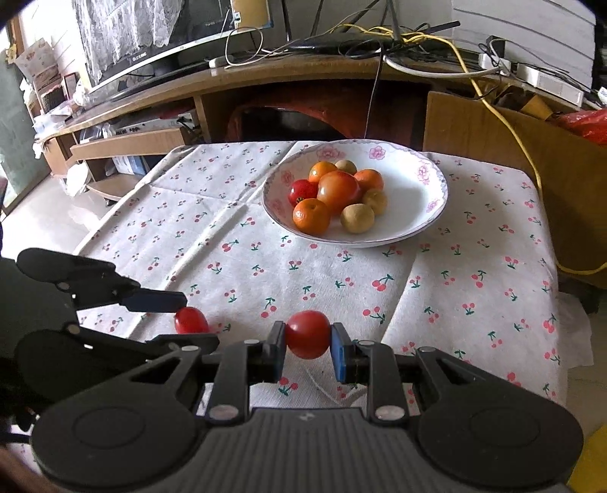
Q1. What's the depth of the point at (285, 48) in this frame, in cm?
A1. It's about 43.8 cm away.

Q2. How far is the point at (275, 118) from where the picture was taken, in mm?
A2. 502 mm or so.

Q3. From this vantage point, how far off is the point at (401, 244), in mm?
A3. 240 mm, roughly.

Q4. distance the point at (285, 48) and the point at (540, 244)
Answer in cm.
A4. 53.6 cm or so.

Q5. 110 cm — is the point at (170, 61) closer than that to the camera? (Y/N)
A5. Y

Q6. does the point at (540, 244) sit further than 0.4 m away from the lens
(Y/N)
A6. N

